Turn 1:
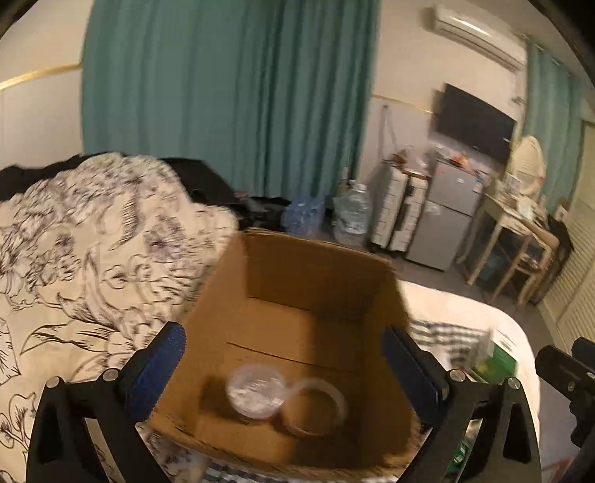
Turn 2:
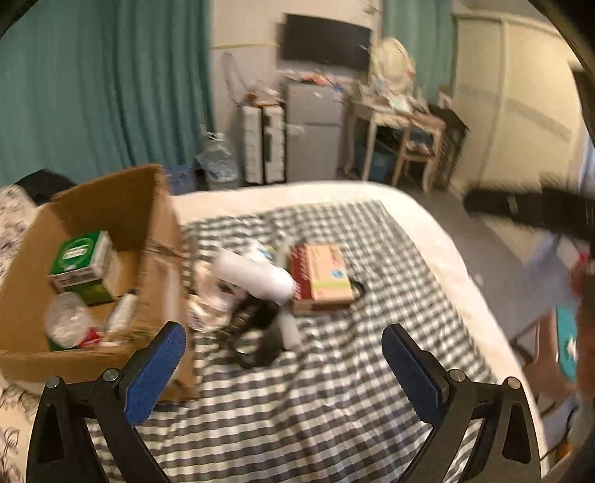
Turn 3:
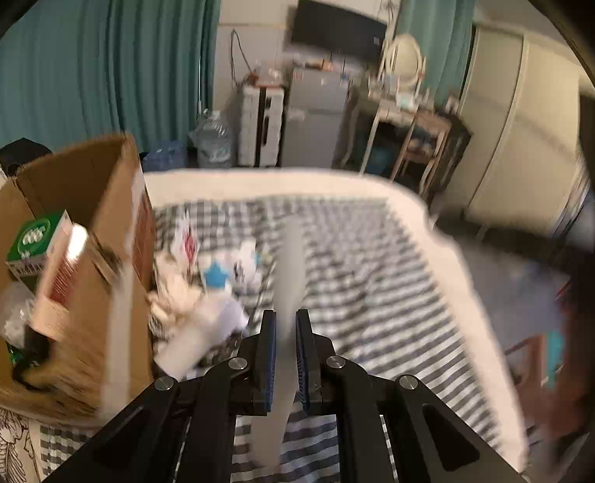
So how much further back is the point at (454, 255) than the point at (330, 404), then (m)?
0.313 m
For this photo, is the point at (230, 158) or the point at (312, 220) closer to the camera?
the point at (312, 220)
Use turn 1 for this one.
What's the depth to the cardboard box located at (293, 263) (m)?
0.348 m
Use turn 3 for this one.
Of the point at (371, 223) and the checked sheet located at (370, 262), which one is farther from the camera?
the point at (371, 223)
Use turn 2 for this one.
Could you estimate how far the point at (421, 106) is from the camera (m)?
1.680 m
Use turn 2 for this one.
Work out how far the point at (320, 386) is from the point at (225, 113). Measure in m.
1.973 m
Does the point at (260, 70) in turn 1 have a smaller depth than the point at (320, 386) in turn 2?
no
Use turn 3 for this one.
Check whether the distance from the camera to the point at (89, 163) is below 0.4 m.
yes
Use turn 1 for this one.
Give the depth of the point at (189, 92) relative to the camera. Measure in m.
1.050 m
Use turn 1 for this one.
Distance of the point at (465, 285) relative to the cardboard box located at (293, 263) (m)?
1.845 m
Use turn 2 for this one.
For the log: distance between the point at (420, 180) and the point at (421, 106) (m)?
0.723 m
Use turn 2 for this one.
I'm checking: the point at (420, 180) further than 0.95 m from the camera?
yes
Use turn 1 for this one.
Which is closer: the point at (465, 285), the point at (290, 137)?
the point at (465, 285)
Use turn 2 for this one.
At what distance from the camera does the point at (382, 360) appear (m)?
0.245 m
